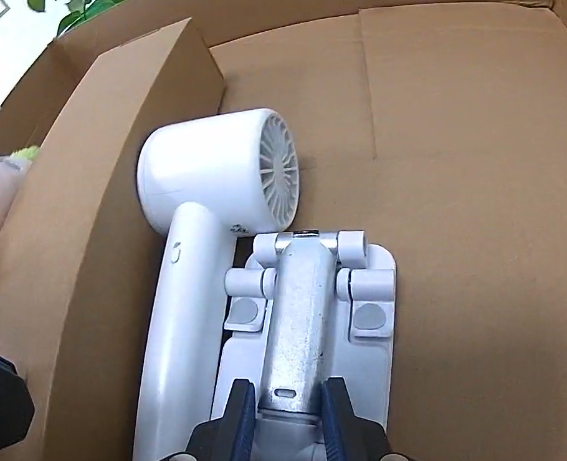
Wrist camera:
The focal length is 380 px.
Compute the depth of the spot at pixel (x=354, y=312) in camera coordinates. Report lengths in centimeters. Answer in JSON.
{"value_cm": 13.2}
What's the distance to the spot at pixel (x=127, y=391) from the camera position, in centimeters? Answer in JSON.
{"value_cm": 13.5}
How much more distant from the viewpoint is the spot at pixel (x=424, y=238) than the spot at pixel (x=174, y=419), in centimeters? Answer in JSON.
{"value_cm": 4.4}
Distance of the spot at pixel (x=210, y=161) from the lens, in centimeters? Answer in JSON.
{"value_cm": 14.9}
